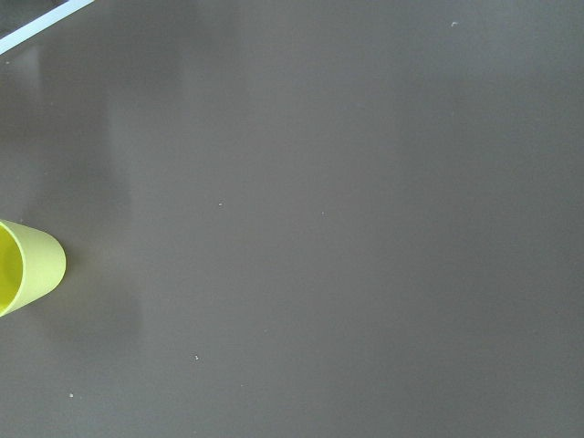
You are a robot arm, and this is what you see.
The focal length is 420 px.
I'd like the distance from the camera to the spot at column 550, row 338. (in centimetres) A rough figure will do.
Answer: approx. 38 cm
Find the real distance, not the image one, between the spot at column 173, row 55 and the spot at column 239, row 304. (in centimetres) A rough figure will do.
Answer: approx. 23 cm
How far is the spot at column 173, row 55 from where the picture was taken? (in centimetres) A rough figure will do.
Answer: approx. 38 cm
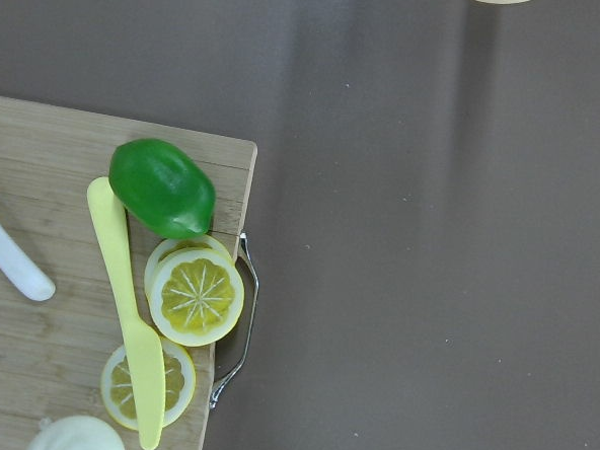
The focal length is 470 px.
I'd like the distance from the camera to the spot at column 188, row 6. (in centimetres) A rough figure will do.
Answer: approx. 34 cm
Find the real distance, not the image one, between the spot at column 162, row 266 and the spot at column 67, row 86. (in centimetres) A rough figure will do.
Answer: approx. 15 cm
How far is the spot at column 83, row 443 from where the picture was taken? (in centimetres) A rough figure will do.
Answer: approx. 27 cm
